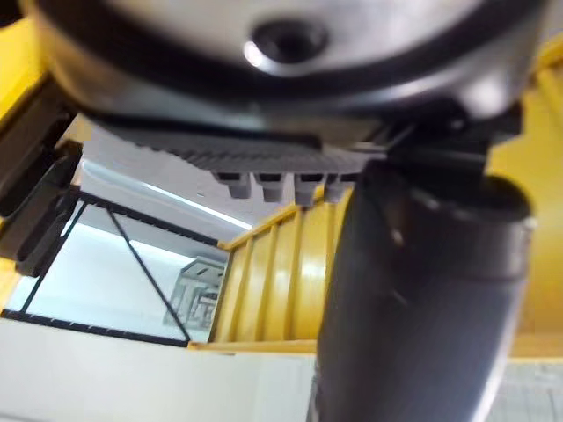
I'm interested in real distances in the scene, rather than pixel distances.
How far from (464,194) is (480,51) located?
0.02 meters

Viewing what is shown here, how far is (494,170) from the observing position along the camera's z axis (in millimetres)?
191

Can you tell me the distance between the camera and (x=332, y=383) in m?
0.06

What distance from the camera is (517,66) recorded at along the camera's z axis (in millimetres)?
45

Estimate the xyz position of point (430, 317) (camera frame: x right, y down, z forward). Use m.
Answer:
(0.024, 0.016, 0.047)

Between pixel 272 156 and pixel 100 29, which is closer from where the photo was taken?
pixel 100 29

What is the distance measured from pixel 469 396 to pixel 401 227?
1.36 inches

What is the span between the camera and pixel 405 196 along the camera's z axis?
47 millimetres

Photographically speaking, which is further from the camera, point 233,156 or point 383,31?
point 233,156

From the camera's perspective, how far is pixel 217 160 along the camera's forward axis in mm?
68

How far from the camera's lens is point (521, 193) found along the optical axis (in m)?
0.05

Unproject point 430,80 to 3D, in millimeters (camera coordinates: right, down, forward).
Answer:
(23, -25, 44)

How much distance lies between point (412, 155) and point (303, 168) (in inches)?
1.16

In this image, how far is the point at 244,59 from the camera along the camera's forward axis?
45mm

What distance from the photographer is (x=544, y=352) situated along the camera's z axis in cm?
13.8

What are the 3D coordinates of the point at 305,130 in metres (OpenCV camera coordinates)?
(0.003, -0.019, 0.052)

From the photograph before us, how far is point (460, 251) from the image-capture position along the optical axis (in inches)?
1.74

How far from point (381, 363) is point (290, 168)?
2.03 inches
